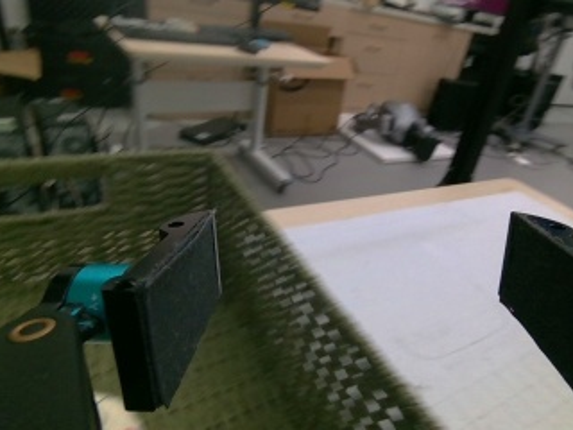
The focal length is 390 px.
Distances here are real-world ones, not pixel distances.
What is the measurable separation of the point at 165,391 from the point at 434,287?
0.41m

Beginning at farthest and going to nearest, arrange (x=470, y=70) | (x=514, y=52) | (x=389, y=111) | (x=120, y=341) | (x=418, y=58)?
(x=470, y=70) > (x=418, y=58) > (x=389, y=111) > (x=514, y=52) > (x=120, y=341)

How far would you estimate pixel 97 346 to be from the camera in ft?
1.02

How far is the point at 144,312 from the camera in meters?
0.07

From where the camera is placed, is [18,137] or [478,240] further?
[18,137]

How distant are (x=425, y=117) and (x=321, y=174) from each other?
5.710ft

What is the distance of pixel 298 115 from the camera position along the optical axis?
2.57m

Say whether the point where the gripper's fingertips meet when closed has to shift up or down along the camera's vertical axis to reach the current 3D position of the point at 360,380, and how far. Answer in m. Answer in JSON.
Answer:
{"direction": "down", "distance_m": 0.078}

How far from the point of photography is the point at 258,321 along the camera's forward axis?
12.24 inches

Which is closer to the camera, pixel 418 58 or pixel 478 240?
pixel 478 240

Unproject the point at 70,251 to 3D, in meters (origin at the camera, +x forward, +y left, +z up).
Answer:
(0.359, 0.188, -0.032)

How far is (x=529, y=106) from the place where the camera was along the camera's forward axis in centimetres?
326.2

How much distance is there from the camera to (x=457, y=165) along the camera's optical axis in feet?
4.99

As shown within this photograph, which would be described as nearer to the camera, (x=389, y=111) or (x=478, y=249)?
(x=478, y=249)

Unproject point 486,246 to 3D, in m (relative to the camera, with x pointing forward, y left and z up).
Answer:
(0.518, -0.279, -0.044)

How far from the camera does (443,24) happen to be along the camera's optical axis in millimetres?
3055

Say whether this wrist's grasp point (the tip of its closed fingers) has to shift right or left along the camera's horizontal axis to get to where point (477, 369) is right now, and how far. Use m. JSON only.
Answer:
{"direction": "right", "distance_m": 0.152}

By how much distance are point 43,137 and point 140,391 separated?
165.4cm

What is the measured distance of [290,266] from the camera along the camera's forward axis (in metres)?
0.25

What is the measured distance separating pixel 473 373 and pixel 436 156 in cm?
259.3

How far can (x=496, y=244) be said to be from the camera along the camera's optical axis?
0.53 m

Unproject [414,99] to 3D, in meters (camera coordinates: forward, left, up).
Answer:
(3.317, -1.127, 1.015)

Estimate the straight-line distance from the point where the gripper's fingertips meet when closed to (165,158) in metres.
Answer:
0.28

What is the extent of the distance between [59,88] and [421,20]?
2.59 m

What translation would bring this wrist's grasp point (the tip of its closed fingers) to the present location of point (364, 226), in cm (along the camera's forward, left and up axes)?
(40.9, -8.6, -0.8)

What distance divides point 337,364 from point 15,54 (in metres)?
2.76

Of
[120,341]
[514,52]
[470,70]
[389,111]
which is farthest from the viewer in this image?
[470,70]
